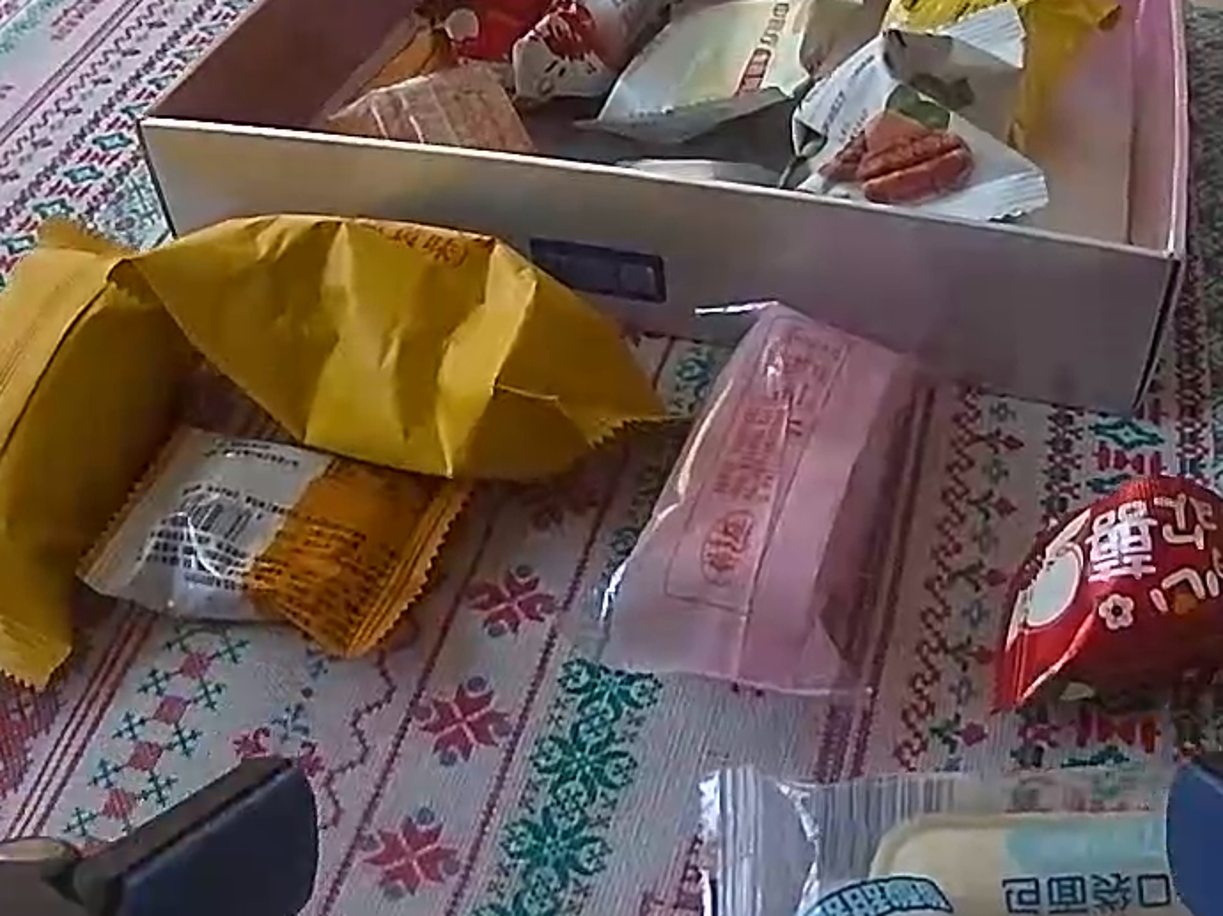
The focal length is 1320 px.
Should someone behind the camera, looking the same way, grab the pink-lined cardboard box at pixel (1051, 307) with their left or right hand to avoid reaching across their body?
Right
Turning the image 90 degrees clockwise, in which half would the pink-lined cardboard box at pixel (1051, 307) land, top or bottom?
Bottom
